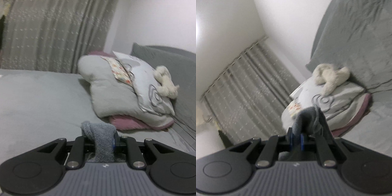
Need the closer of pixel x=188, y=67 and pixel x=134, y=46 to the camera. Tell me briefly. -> I'd say pixel x=188, y=67.
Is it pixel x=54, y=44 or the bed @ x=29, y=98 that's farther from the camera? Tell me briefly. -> Pixel x=54, y=44 is deeper.
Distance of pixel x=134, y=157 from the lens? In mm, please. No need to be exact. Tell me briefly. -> Around 64 mm.
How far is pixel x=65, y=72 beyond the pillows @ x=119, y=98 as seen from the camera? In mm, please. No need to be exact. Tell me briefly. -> Roughly 1663 mm.
